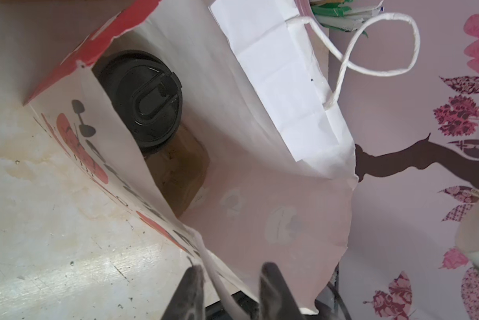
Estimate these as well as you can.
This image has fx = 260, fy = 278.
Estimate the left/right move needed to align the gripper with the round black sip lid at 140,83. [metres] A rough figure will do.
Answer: Left: 0.07 m
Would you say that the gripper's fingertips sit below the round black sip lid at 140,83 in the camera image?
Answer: Yes
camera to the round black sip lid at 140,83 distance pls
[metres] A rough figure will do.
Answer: 0.22 m
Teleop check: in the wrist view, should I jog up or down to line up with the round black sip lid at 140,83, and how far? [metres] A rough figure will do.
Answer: Up: 0.02 m
